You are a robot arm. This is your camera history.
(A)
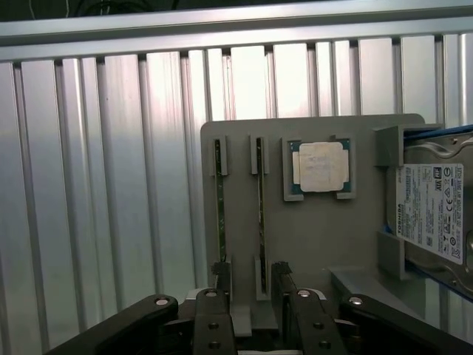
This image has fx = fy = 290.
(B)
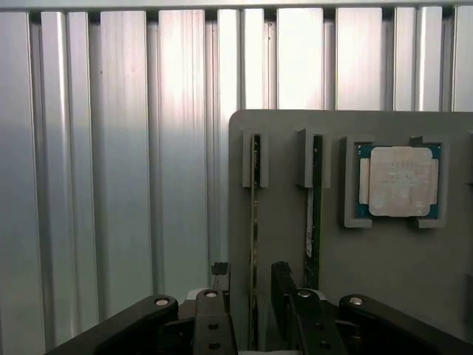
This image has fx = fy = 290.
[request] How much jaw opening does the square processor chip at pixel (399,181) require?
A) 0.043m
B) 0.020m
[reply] A)
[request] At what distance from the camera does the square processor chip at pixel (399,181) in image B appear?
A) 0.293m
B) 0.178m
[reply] B)
